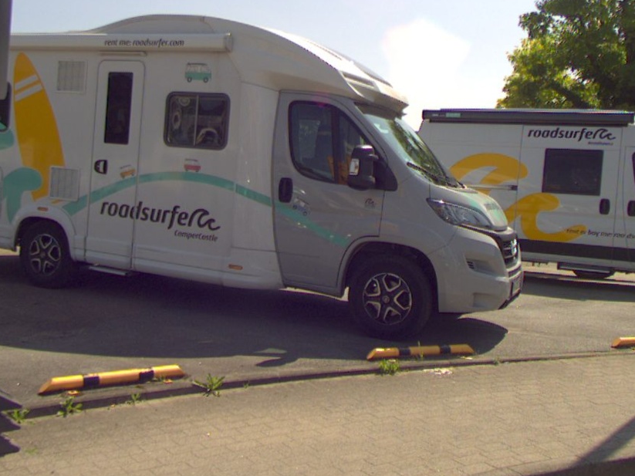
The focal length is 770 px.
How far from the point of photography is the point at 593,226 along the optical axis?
11.7m

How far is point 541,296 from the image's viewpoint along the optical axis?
9885 mm

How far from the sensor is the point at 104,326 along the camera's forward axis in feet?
21.3

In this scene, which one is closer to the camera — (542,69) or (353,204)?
(353,204)

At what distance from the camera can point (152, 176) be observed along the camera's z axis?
7.47 m

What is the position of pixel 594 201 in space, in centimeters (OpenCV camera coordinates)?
(407, -52, 1166)

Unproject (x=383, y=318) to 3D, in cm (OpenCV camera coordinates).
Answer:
(57, 67, 675)

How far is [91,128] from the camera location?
25.4ft

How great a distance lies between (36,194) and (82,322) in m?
2.13

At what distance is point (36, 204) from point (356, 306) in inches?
145

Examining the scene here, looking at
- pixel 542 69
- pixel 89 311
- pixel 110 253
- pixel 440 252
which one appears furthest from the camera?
pixel 542 69

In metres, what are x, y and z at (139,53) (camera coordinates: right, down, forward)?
(-1.77, -1.76, 7.43)

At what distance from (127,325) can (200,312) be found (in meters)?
0.89

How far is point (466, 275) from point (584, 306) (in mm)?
3297

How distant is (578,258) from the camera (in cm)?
1180

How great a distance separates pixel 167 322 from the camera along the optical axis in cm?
671

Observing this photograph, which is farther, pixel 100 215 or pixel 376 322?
pixel 100 215

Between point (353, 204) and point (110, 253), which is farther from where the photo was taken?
point (110, 253)

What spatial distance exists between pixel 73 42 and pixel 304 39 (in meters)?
2.47

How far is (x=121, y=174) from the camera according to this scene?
25.0 feet

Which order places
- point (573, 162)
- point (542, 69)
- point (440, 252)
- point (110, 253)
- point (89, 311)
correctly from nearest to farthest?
point (440, 252), point (89, 311), point (110, 253), point (573, 162), point (542, 69)

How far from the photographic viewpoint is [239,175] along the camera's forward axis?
23.3 ft

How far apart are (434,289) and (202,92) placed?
9.09ft
